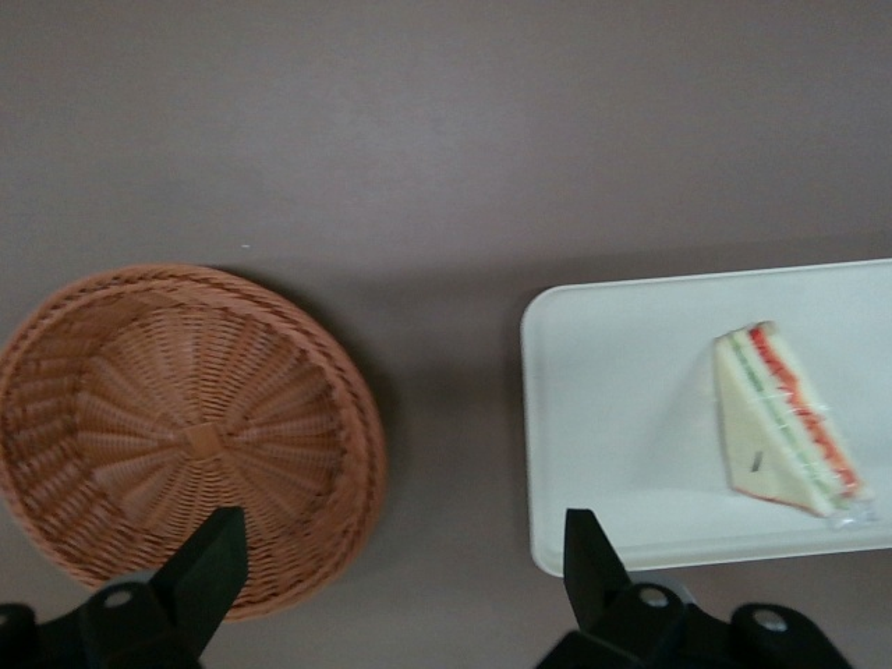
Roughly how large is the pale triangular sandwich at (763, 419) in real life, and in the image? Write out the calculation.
Physical size ≈ 14.2 cm
Endpoints: (720, 337), (814, 513)
Size in pixels = √((814 − 720)² + (513 − 337)²) = 200 px
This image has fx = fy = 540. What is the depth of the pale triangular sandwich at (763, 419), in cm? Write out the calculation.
Depth = focal length × physical size / size in pixels = 540 × 14.2 / 200 = 38.3 cm
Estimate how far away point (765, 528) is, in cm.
49.1
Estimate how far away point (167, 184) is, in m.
0.40
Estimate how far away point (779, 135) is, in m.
0.41
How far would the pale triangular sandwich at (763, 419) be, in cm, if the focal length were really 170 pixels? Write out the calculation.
Depth = focal length × physical size / size in pixels = 170 × 14.2 / 200 = 12.1 cm
